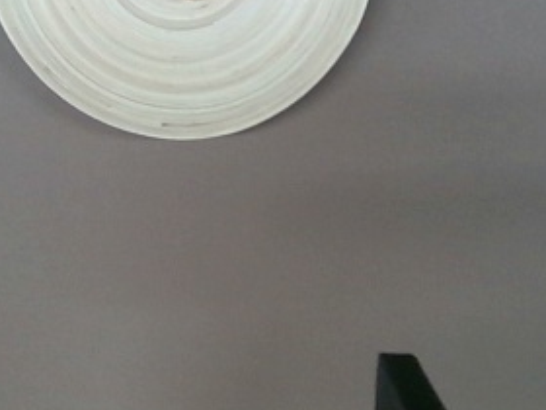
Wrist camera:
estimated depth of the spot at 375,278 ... 679 mm.
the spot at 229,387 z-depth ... 696 mm.
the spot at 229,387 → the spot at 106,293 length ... 138 mm.
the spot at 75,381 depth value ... 684 mm.
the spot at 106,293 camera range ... 666 mm.
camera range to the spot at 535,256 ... 683 mm.
